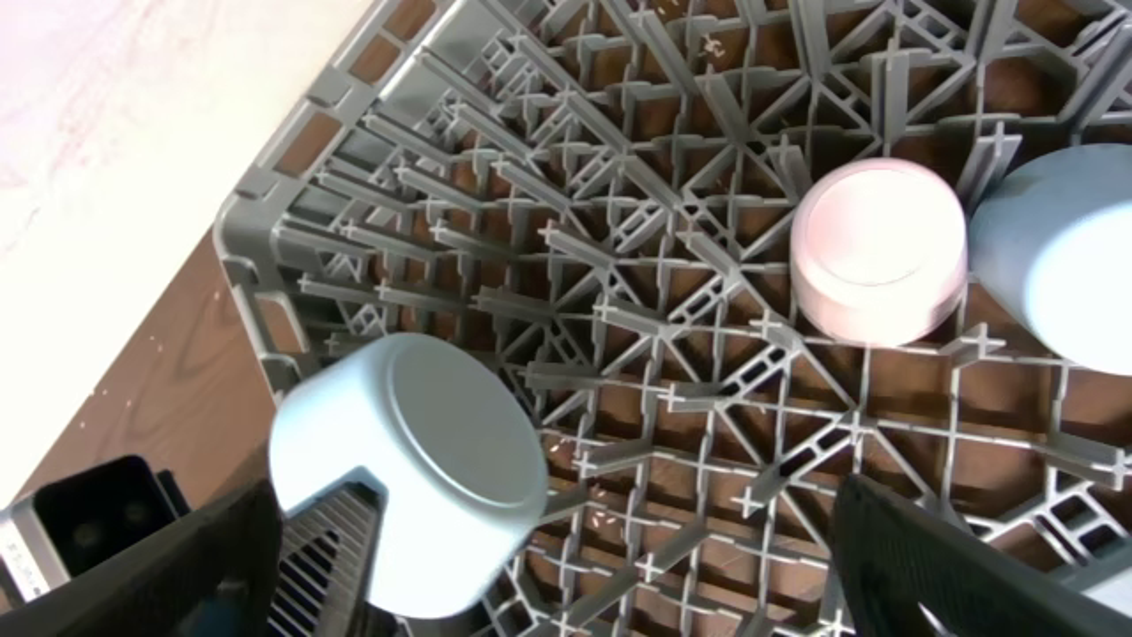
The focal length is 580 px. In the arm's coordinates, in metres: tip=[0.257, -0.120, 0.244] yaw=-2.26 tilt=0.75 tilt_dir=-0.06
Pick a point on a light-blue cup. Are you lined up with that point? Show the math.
Light-blue cup: at (1051, 223)
Going straight down, the gripper lands at: (781, 446)
Error right in the picture ≈ 0.102 m
Error up in the picture ≈ 0.081 m
Picture right, in the arm's axes = (cos(yaw), sin(yaw)) = (cos(-2.26), sin(-2.26)) = (-0.636, -0.772)
Picture up, in the arm's axes = (-sin(yaw), cos(yaw)) = (0.772, -0.636)
Move = error right * picture right + error up * picture up = 0.102 * (-0.636, -0.772) + 0.081 * (0.772, -0.636) = (-0.002, -0.130) m
Goal = tip + move = (0.257, -0.120) + (-0.002, -0.130) = (0.255, -0.250) m
Distance to move = sqrt((-0.002)^2 + (-0.130)^2) = 0.130 m
Lined up (within 0.02 m)? 0.130 >= 0.02, so no
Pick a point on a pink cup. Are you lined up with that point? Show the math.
Pink cup: at (878, 230)
Going straight down, the gripper lands at: (781, 446)
Error right in the picture ≈ 0.051 m
Error up in the picture ≈ 0.083 m
Picture right, in the arm's axes = (cos(yaw), sin(yaw)) = (cos(-2.26), sin(-2.26)) = (-0.636, -0.772)
Picture up, in the arm's axes = (-sin(yaw), cos(yaw)) = (0.772, -0.636)
Move = error right * picture right + error up * picture up = 0.051 * (-0.636, -0.772) + 0.083 * (0.772, -0.636) = (0.032, -0.092) m
Goal = tip + move = (0.257, -0.120) + (0.032, -0.092) = (0.289, -0.212) m
Distance to move = sqrt(0.032^2 + (-0.092)^2) = 0.097 m
Lined up (within 0.02 m)? 0.097 >= 0.02, so no
